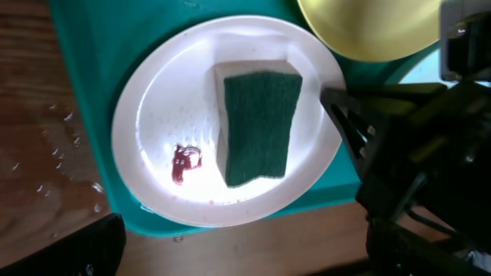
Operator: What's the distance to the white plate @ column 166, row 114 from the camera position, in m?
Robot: Estimated at 0.188 metres.
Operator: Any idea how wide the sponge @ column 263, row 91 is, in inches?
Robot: Somewhere near 1.9 inches.
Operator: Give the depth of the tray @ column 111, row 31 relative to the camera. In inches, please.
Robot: Its depth is about 6.0 inches.
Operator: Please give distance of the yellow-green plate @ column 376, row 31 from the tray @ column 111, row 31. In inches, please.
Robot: Roughly 7.7 inches in a straight line.
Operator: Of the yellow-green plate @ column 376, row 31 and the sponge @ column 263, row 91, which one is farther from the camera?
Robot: It would be the yellow-green plate.
